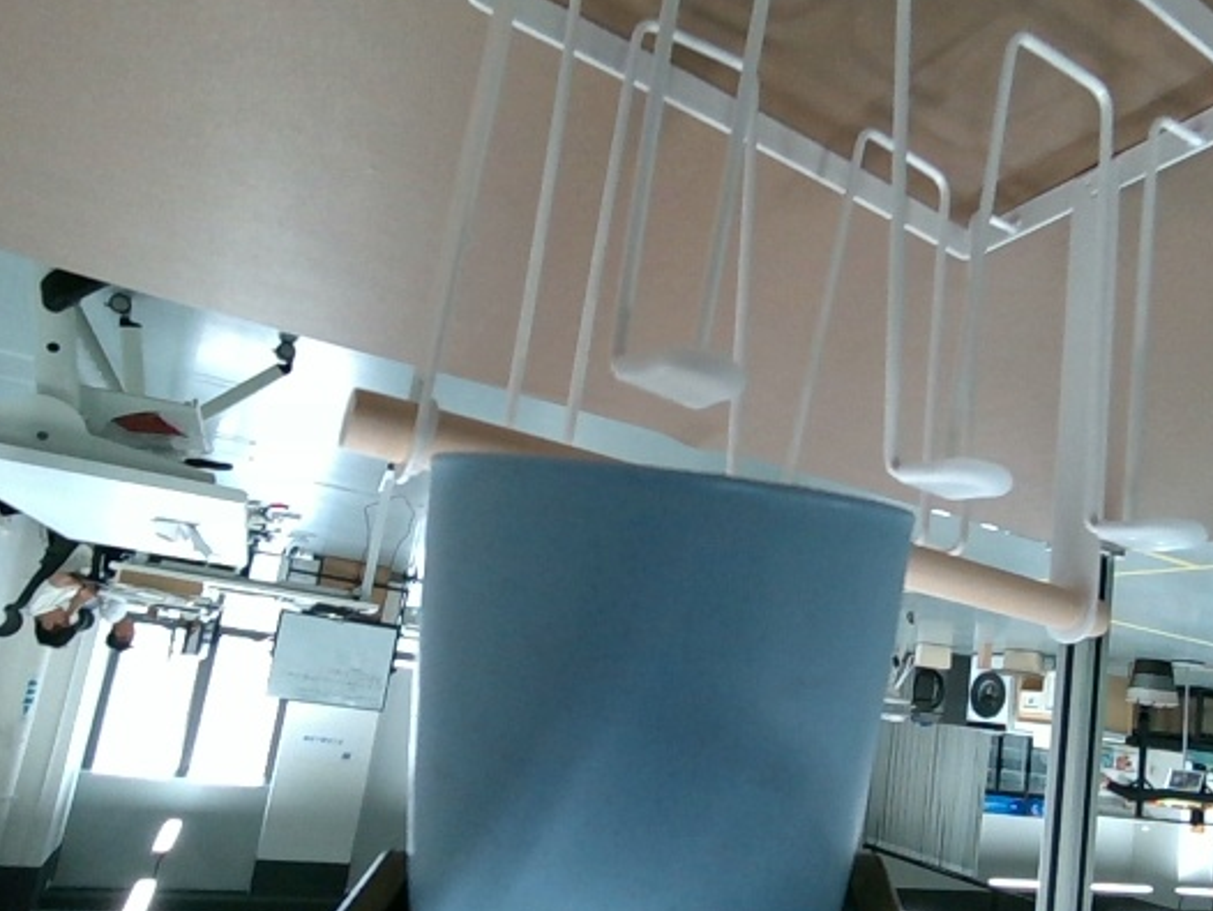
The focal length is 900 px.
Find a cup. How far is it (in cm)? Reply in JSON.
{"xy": [649, 771], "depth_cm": 10.7}
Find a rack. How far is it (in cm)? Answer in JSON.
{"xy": [893, 284], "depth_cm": 28.1}
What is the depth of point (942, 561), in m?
0.264
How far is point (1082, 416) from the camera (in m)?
0.303
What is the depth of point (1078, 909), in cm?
101.1
